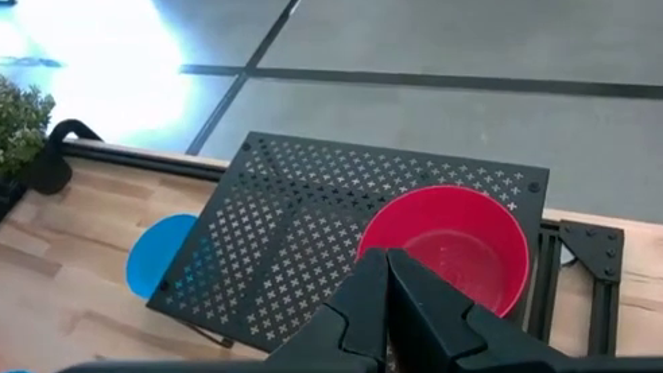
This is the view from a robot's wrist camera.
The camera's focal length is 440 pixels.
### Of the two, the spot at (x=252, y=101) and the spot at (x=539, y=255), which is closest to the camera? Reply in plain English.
Looks like the spot at (x=539, y=255).

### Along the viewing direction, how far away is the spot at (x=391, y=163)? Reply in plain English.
42 cm.

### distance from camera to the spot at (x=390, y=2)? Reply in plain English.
Somewhere near 228 cm.

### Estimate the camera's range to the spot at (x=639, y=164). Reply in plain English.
136 cm from the camera.

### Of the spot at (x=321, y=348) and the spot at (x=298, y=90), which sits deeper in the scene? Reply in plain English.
The spot at (x=298, y=90) is further.

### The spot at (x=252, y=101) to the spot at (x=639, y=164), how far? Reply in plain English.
It's about 161 cm.

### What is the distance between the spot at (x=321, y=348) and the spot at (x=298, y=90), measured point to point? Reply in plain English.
Around 208 cm, point to point.

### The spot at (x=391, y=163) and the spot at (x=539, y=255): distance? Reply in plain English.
Close to 18 cm.

